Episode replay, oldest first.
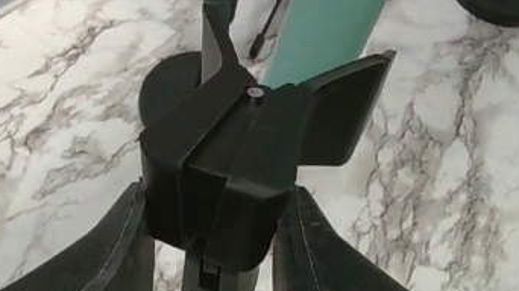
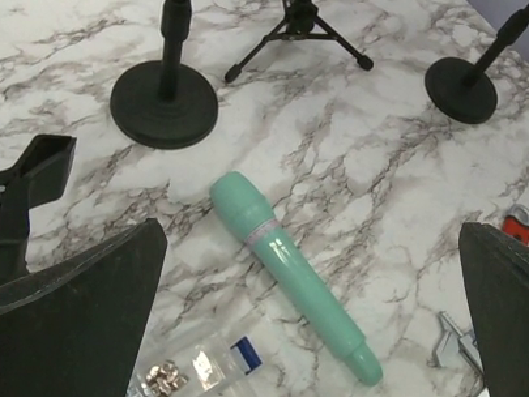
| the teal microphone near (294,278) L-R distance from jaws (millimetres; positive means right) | -32 |
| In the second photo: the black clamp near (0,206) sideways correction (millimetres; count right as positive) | -148 |
